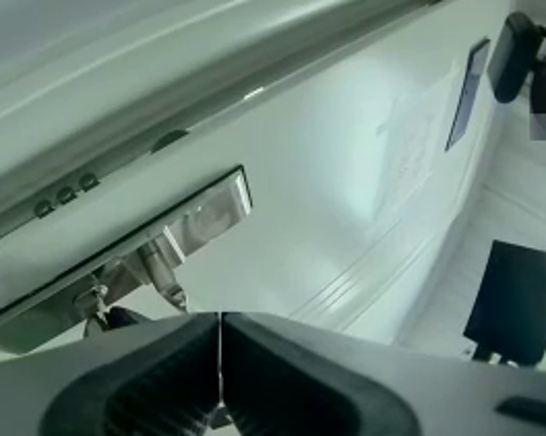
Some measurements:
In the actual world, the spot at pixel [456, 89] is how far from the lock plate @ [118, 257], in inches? ~25.7 in
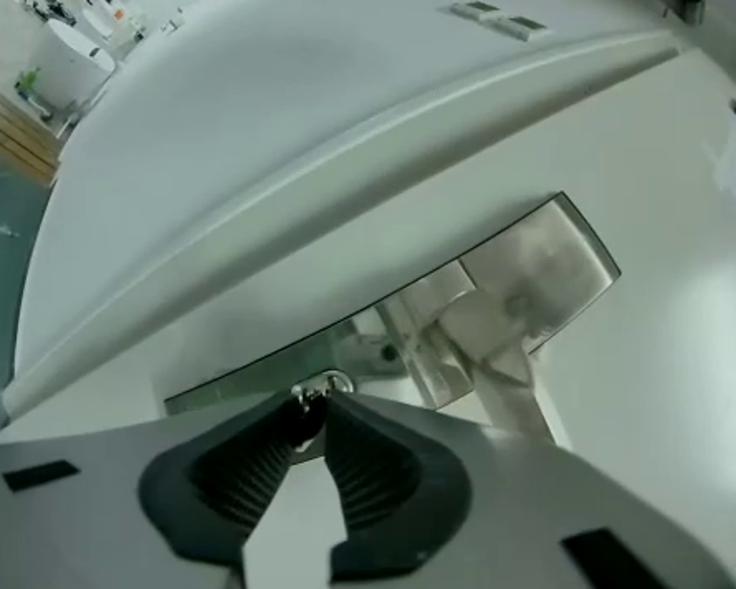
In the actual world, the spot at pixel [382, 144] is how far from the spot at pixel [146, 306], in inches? ~12.6 in
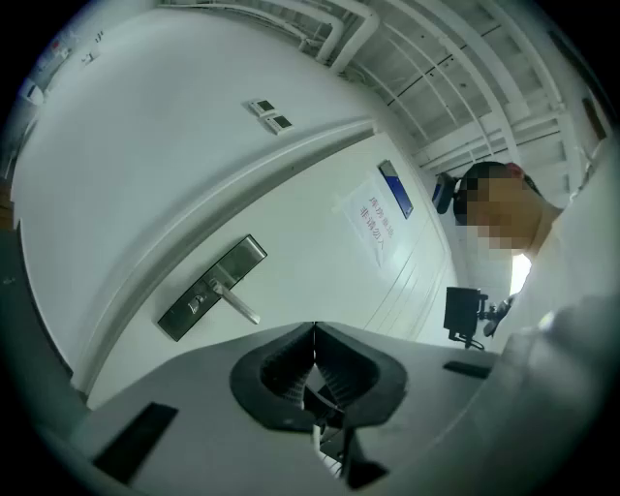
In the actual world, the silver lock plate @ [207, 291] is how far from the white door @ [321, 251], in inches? ~11.9 in
